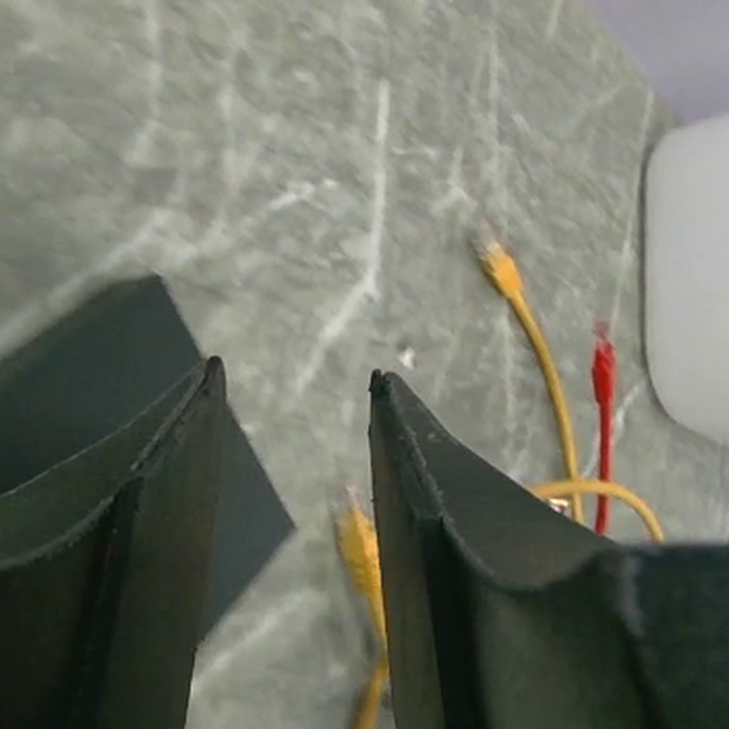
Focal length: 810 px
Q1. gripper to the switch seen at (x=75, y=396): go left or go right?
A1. left

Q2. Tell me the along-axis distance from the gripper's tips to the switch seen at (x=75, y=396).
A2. around 32 millimetres

